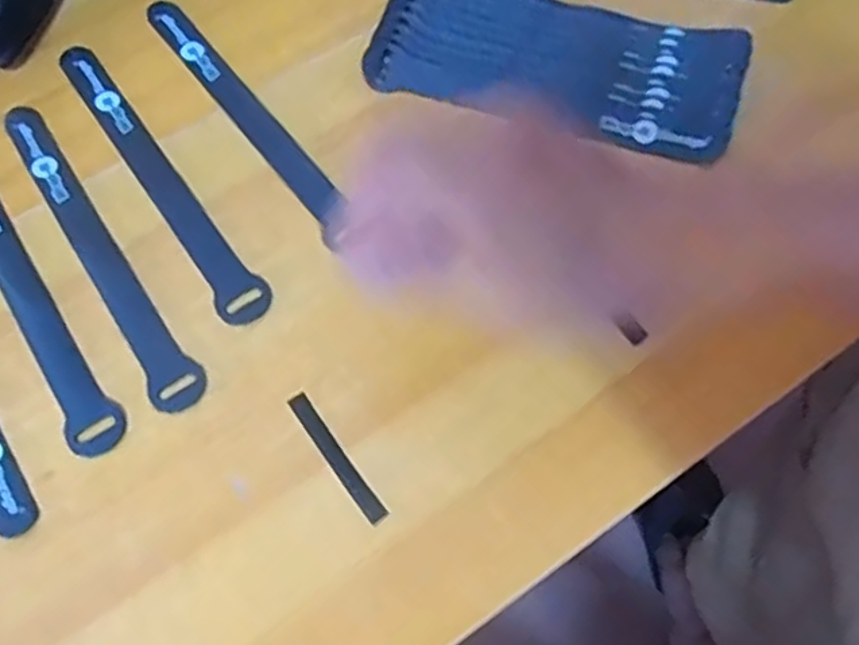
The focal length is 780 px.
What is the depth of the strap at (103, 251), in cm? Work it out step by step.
Opposite edges: (28, 109), (189, 408)
Real size ≈ 17.2 cm
Apparent size = √((189 - 28)² + (408 - 109)²) = 340 px
Distance from the camera = focal length × real size / apparent size = 780 × 17.2 / 340 = 39.5 cm
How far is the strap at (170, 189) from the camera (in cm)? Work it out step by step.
Opposite edges: (60, 54), (259, 318)
Real size ≈ 17.4 cm
Apparent size = √((259 - 60)² + (318 - 54)²) = 331 px
Distance from the camera = focal length × real size / apparent size = 780 × 17.4 / 331 = 41.0 cm
